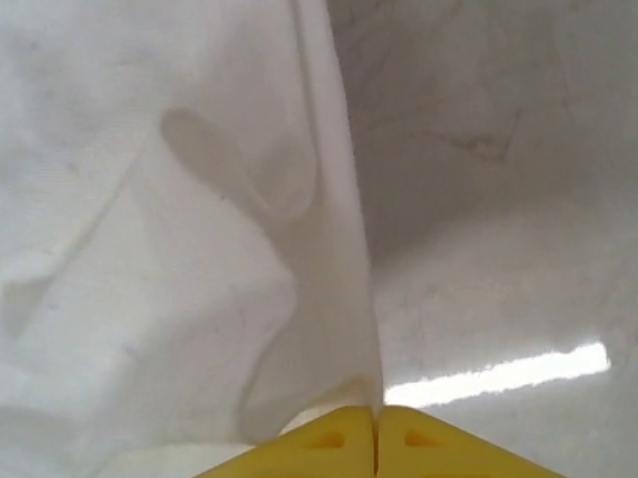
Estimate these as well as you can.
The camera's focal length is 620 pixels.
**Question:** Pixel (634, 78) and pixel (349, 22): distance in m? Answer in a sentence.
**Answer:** The distance of pixel (634, 78) from pixel (349, 22) is about 0.056 m.

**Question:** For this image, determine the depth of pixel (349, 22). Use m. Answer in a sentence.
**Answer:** Along the camera's viewing axis, pixel (349, 22) is 0.122 m out.

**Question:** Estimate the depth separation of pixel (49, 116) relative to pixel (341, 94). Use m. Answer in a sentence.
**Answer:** The distance from the camera to pixel (49, 116) minus the distance to pixel (341, 94) comes out to 0.020 m.

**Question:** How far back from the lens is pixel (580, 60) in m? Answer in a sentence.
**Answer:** The camera sees pixel (580, 60) at a depth of 0.110 m.

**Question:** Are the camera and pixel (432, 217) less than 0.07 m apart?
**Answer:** No.

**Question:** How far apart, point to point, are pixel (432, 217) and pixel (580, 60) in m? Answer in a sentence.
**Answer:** The vector from pixel (432, 217) to pixel (580, 60) has a length of 0.043 m.

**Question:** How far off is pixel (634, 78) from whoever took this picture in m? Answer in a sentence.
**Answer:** Looking through the camera, pixel (634, 78) is about 0.108 m away.

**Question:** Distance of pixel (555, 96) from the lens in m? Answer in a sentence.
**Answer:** Pixel (555, 96) is at a depth of 0.113 m.

